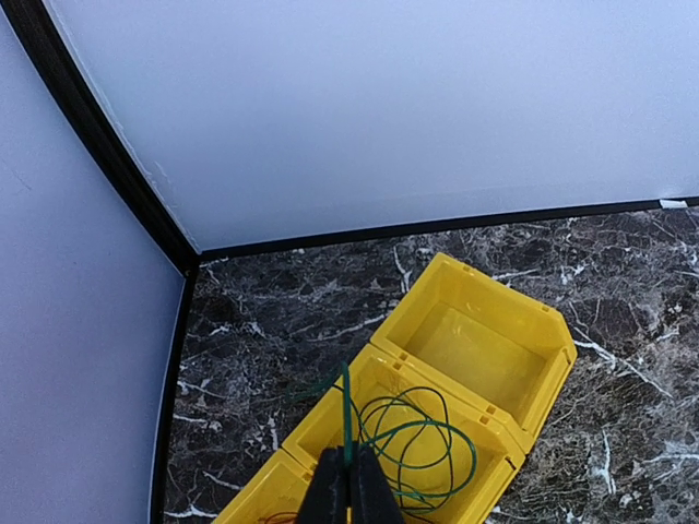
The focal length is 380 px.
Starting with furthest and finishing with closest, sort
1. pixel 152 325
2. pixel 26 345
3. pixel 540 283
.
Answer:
pixel 152 325
pixel 540 283
pixel 26 345

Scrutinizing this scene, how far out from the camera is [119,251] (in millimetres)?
418

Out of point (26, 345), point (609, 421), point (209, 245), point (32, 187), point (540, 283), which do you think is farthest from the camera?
point (209, 245)

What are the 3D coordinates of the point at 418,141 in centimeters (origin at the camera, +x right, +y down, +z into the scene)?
(9.1, -14.1, 41.2)

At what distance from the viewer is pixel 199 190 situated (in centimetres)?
46.5

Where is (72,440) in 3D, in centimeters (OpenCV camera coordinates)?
(-26.9, 17.8, 28.0)

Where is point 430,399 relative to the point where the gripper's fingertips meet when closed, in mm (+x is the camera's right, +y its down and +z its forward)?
(75, 61, 206)

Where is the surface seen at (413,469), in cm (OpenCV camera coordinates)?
(7.0, 19.8, 31.8)

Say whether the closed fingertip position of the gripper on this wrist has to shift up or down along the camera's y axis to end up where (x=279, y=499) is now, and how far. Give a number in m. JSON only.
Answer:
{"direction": "down", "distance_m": 0.168}

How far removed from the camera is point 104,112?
35.3 centimetres

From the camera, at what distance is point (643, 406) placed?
0.975 ft

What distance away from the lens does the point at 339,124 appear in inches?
15.54

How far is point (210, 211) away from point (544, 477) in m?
0.517

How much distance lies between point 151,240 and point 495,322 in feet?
1.519

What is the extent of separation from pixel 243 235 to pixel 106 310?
22.8cm

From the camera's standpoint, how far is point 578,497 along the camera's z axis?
0.873ft

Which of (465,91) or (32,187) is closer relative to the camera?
(32,187)

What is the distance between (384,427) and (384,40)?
37.8 centimetres

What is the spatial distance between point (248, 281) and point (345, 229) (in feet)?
0.505

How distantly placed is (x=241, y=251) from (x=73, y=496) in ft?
1.321

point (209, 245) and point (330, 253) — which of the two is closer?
point (330, 253)

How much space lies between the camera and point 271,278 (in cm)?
48.8

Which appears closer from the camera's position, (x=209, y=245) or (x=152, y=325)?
(x=152, y=325)

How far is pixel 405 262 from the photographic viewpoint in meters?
0.467

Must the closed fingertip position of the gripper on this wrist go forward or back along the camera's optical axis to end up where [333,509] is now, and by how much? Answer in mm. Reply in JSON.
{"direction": "back", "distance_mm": 28}

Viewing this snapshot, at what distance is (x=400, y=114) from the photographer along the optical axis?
0.383 m

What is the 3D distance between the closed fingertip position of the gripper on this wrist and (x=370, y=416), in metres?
0.283
